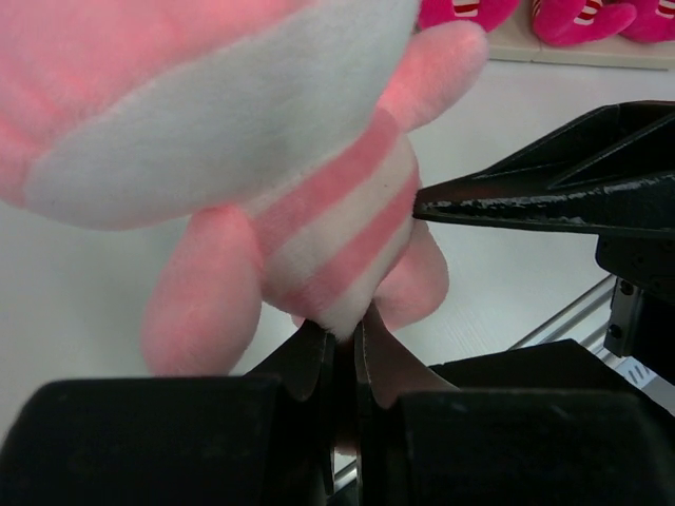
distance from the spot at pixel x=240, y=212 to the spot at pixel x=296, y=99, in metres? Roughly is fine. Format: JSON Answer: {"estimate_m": 0.03}
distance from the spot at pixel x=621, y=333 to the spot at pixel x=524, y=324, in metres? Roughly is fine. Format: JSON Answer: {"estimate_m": 0.33}
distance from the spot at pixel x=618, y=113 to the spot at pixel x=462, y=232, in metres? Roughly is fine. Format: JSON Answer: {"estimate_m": 0.36}
